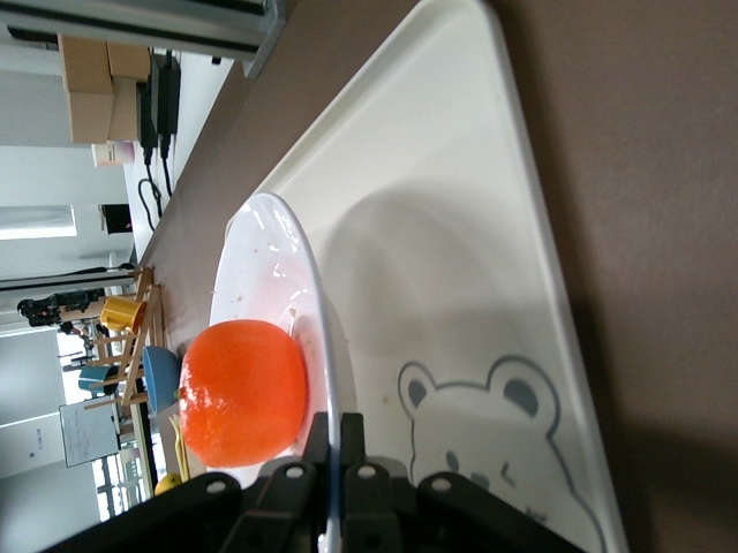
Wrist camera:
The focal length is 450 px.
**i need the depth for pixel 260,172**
0.386 m.

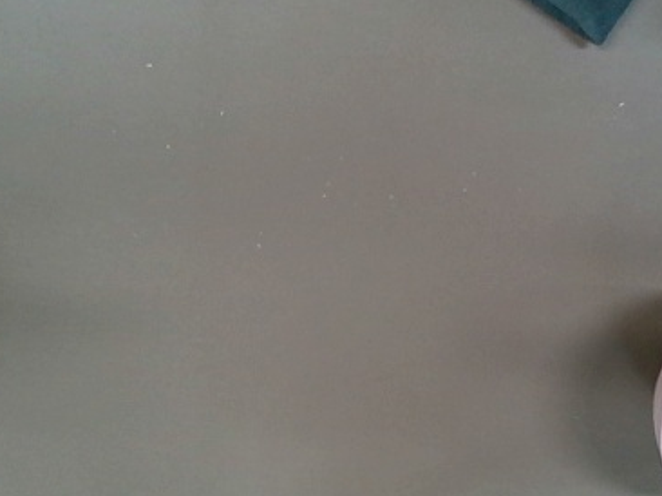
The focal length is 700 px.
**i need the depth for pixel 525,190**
0.569 m.

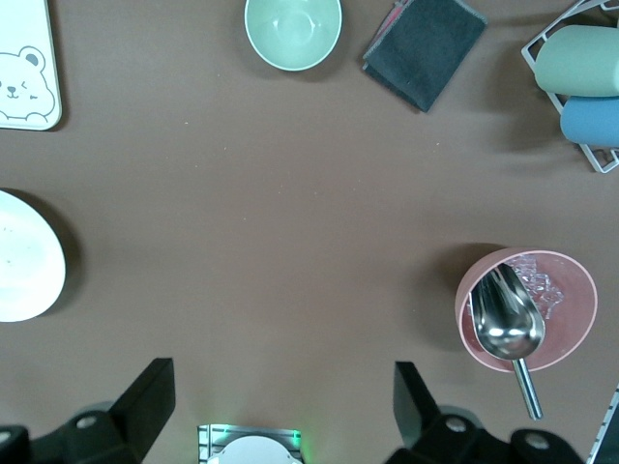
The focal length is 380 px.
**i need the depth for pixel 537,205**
0.586 m.

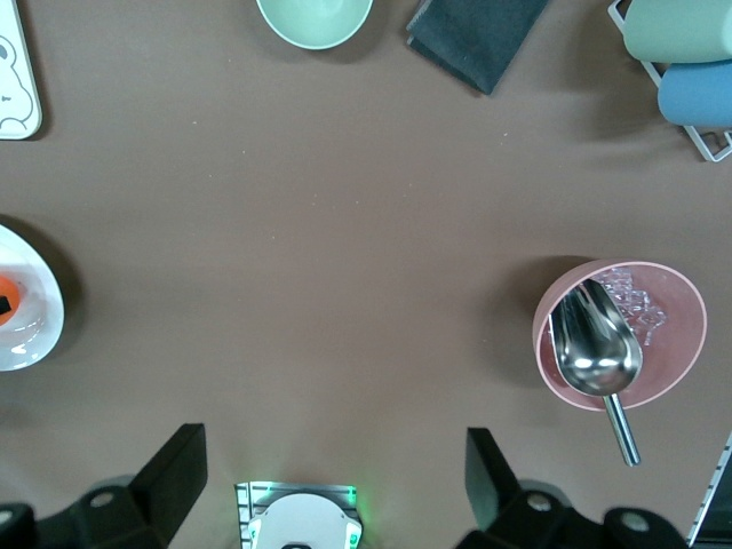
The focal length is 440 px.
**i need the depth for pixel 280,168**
0.547 m.

